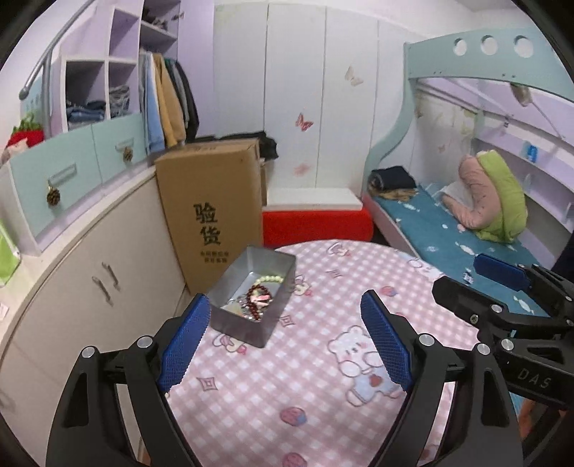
estimated depth of the point at (x=381, y=267) (mm)	433
the point at (x=268, y=70) distance from viewpoint (mm)	1168
the point at (x=236, y=129) minus the point at (x=342, y=397) depth (mm)	1172
more distant of the point at (x=394, y=244) / the point at (x=416, y=362)	point at (x=394, y=244)
the point at (x=416, y=362) to the point at (x=381, y=267) straight line (mm)	403
